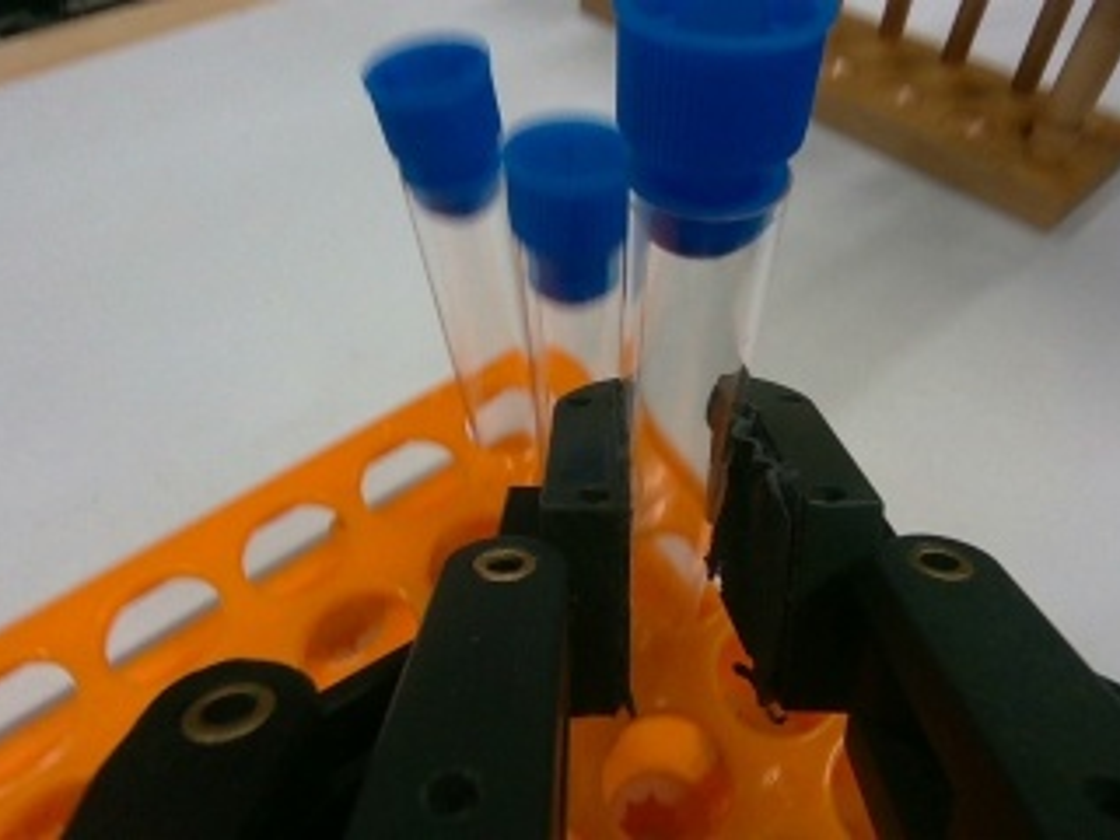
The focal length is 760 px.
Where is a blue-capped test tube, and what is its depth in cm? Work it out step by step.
Location: (565, 148)
Edge pixels: (565, 117), (565, 390)
Size in pixels = 390 - 117 = 273 px
Actual size: about 3.2 cm
Depth = focal length * actual size / size in pixels = 760 * 3.2 / 273 = 8.9 cm
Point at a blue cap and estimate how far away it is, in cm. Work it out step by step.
Location: (428, 78)
Edge pixels: (388, 143), (495, 108)
Size in pixels = sqrt((495 - 388)^2 + (143 - 108)^2) = 113 px
Actual size: about 1.4 cm
Depth = focal length * actual size / size in pixels = 760 * 1.4 / 113 = 9.4 cm
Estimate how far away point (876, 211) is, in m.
0.269
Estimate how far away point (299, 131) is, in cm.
30.1
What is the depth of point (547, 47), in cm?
34.7
